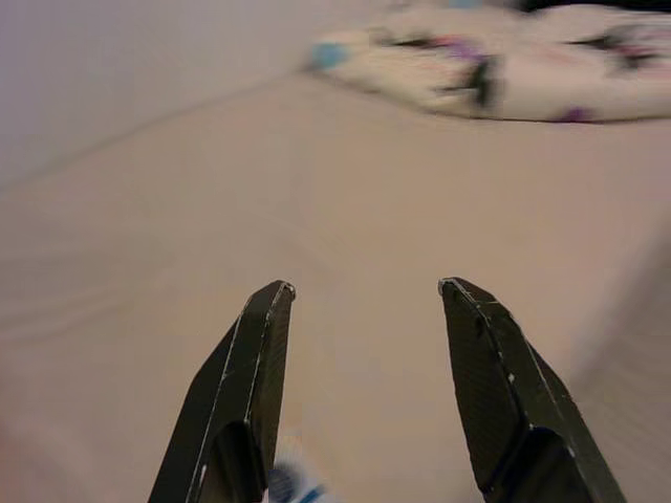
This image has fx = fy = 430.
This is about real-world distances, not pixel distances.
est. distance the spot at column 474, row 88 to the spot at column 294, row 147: 15 in
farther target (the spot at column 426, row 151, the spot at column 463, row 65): the spot at column 463, row 65
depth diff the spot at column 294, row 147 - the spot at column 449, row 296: 28 in
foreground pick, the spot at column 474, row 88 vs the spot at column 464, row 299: the spot at column 464, row 299
